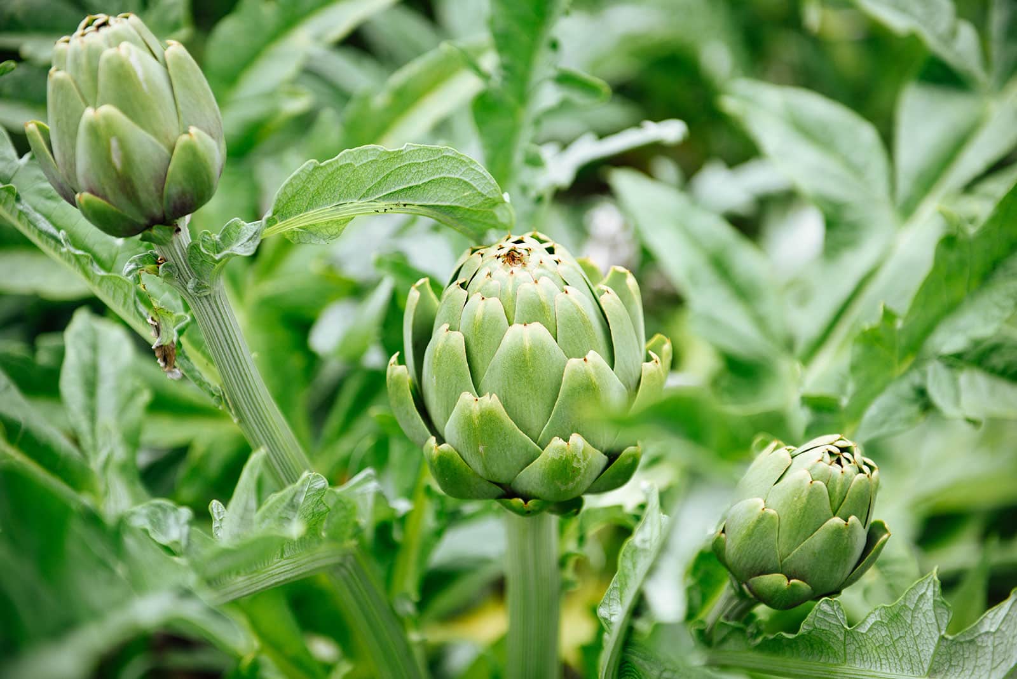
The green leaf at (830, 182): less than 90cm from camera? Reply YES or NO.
YES
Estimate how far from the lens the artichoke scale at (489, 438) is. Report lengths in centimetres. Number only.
43.6
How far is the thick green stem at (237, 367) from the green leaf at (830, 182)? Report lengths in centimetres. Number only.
36.1
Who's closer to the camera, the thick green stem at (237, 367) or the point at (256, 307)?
thick green stem at (237, 367)
